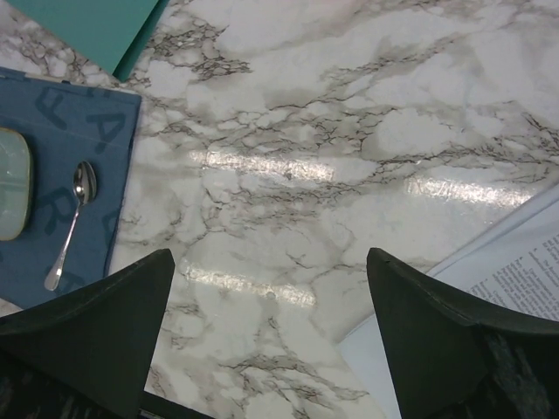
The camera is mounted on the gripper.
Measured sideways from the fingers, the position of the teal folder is 0.185 m to the left.
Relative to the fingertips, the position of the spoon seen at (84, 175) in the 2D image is higher.
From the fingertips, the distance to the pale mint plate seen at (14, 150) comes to 0.438 m.
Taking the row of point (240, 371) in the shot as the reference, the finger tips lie above it.
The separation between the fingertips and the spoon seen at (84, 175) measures 0.338 m.
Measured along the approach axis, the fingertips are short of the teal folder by 0.321 m.
